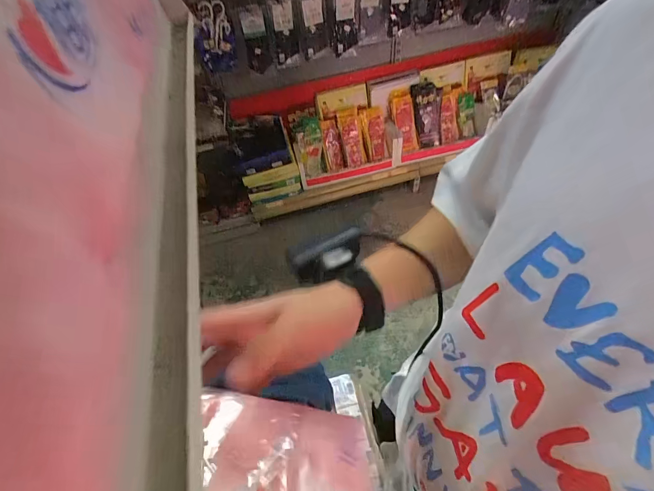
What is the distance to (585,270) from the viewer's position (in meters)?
0.193

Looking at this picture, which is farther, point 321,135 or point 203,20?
point 321,135

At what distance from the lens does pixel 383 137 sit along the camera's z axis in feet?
6.045

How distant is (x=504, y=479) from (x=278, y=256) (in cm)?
180.0

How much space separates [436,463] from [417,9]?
161.0 cm

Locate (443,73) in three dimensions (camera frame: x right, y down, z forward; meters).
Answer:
(0.565, -0.836, 1.746)

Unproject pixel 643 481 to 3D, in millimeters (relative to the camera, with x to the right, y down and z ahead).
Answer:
(148, 110, 168)

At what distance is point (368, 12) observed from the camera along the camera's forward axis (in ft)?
4.574

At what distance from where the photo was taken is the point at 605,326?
0.602 feet

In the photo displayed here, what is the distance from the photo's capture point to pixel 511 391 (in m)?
0.239

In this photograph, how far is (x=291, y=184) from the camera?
1.819 meters

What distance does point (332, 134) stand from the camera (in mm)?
1804

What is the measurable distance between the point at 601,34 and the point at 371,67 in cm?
163.5

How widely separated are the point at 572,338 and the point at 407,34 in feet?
5.503

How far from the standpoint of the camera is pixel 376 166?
1849mm

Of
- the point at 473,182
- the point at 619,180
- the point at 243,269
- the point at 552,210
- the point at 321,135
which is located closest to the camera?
the point at 619,180

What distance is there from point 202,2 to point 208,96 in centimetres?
41.2

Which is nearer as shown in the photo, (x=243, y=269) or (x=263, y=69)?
(x=263, y=69)

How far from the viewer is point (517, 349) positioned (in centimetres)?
23.3

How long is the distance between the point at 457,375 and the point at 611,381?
0.125 meters

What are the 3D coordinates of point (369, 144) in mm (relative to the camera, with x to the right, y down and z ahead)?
(215, -516, 1841)

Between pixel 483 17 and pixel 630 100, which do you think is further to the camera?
pixel 483 17

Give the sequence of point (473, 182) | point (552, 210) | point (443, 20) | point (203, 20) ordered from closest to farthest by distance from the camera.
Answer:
point (552, 210), point (473, 182), point (203, 20), point (443, 20)
